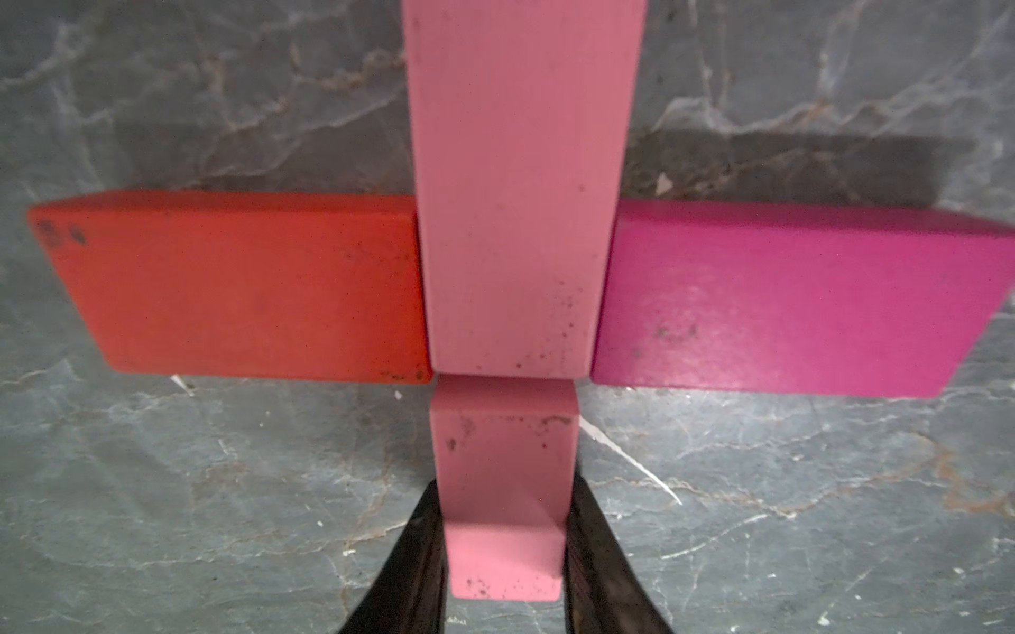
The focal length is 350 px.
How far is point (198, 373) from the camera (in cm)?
6.5
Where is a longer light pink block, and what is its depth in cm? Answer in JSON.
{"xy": [522, 181], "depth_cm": 4.9}
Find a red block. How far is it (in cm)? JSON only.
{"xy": [242, 291], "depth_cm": 5.7}
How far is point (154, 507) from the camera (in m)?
0.106
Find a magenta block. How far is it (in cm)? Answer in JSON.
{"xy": [791, 307], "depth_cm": 5.5}
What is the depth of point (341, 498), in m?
0.101
